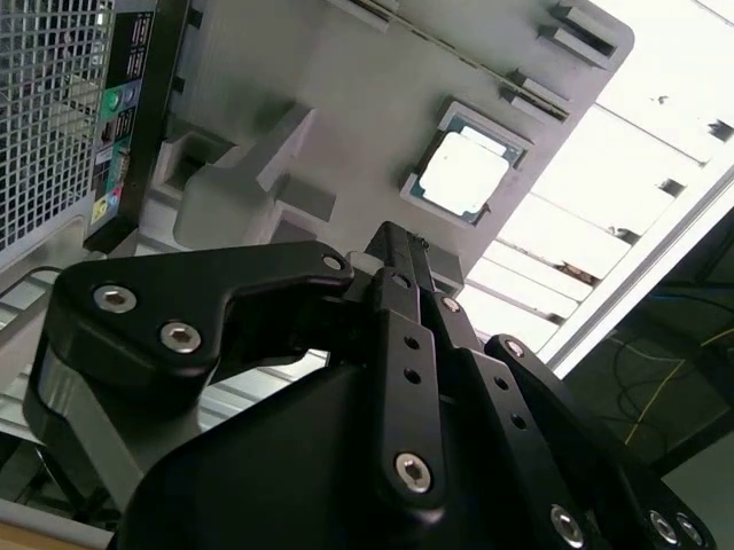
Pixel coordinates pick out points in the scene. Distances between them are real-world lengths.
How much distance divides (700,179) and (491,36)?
0.164m

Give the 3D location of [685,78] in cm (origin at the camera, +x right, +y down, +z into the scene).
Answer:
(18.3, -11.1, 25.7)

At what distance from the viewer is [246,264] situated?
9.9 centimetres

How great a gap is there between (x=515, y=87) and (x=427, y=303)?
0.162 m

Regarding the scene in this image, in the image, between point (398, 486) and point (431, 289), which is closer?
point (398, 486)

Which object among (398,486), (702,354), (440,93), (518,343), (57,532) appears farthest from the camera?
(702,354)

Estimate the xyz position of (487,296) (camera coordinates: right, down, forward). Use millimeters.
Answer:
(92, 18, 341)

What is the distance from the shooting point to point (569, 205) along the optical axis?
0.300 metres

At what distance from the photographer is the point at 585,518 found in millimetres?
69

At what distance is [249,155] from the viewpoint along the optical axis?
0.602ft

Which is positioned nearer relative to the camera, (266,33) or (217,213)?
(217,213)

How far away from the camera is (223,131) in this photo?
0.281 metres

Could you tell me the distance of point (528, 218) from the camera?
30.5 centimetres

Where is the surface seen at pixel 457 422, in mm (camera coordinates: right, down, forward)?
(18, 29, 89)

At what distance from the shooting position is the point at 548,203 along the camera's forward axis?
29.9 cm

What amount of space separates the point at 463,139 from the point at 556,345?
19.3cm

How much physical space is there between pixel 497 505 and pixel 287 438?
36 mm

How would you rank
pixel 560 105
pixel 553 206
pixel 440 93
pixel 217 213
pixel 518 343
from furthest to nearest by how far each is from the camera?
pixel 553 206 → pixel 440 93 → pixel 560 105 → pixel 217 213 → pixel 518 343

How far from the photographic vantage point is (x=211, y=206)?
6.11 inches

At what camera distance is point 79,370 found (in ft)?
0.232

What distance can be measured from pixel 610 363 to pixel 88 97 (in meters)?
1.517

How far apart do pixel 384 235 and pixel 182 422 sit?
104 millimetres
